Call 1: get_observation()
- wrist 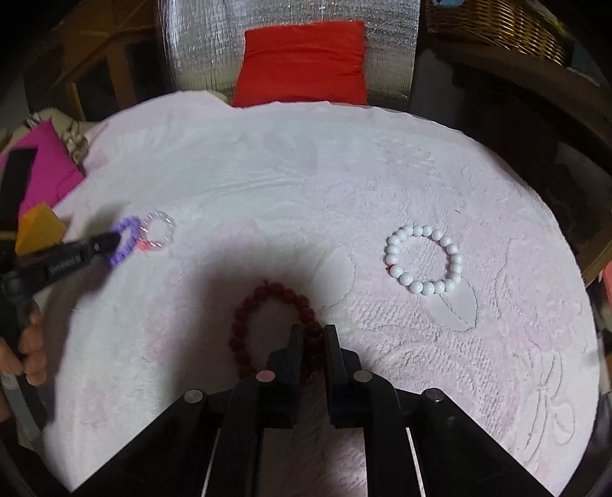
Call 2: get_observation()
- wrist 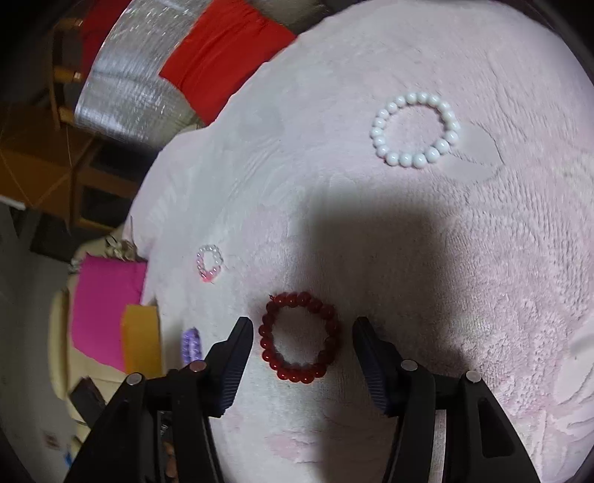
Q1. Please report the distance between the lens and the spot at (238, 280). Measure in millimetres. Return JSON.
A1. {"value_mm": 200}

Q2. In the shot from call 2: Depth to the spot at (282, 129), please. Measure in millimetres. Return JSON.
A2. {"value_mm": 211}

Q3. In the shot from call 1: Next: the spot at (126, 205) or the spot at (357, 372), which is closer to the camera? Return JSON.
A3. {"value": "spot at (357, 372)"}

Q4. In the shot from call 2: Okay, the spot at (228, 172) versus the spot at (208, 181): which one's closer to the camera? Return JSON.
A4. {"value": "spot at (228, 172)"}

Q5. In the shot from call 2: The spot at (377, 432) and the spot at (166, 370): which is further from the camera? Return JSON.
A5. {"value": "spot at (166, 370)"}

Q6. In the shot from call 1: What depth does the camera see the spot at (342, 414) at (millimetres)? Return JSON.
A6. {"value_mm": 66}

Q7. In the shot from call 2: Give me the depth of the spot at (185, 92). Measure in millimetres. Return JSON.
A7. {"value_mm": 549}

